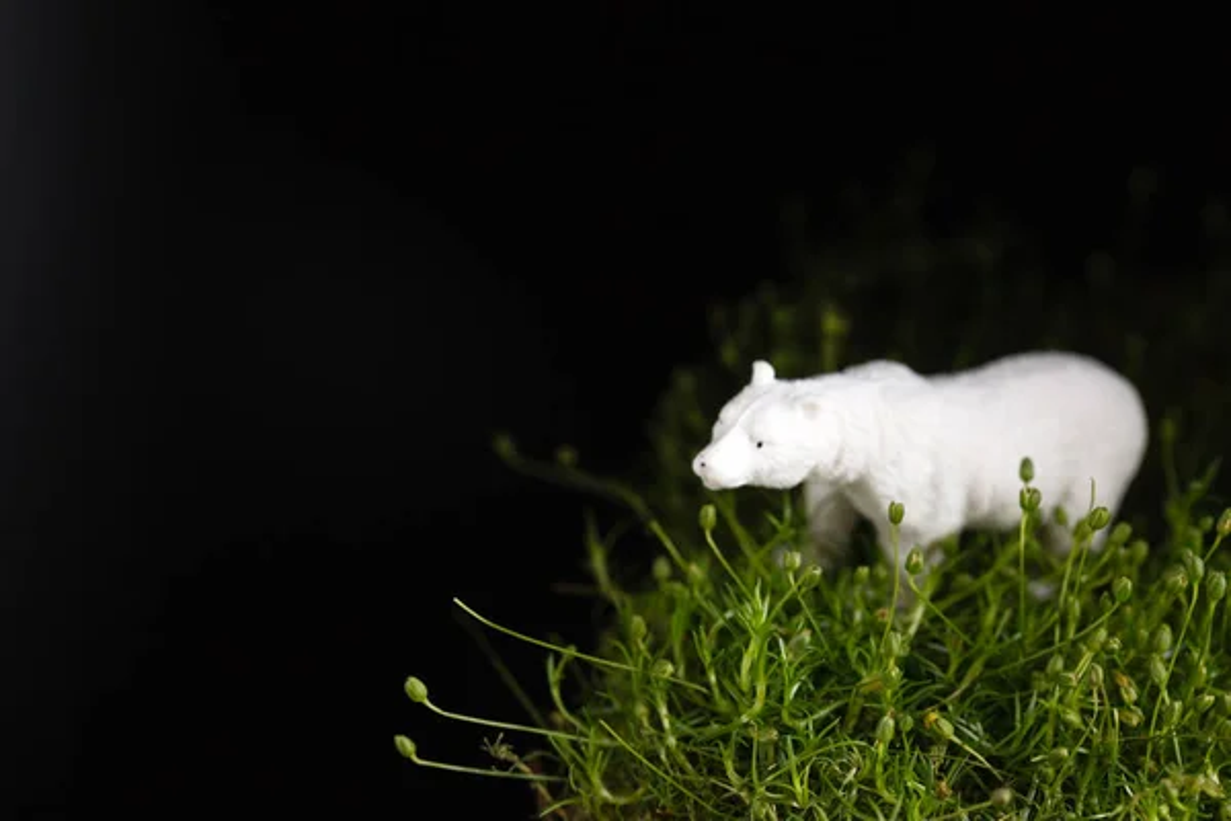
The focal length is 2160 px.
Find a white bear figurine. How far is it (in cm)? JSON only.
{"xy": [932, 446], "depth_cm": 21.9}
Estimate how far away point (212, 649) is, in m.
0.270
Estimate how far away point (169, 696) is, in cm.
26.2
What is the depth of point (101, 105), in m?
0.292
